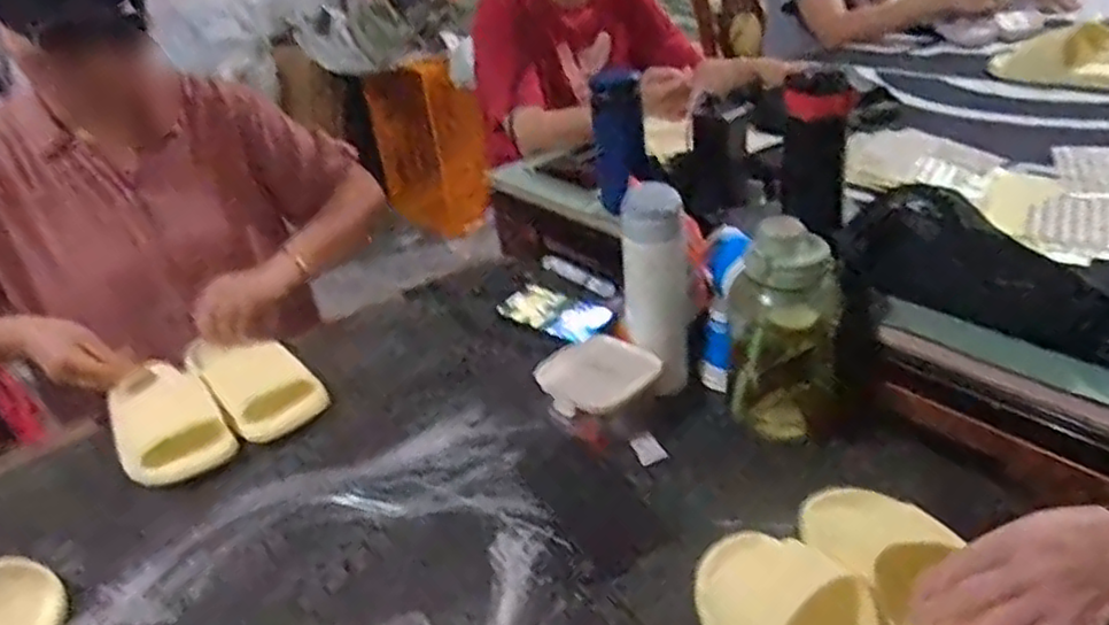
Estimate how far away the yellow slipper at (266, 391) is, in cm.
93.9
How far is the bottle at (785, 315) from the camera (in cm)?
72.8
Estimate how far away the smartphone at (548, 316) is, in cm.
101.3
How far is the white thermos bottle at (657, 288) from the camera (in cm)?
81.5
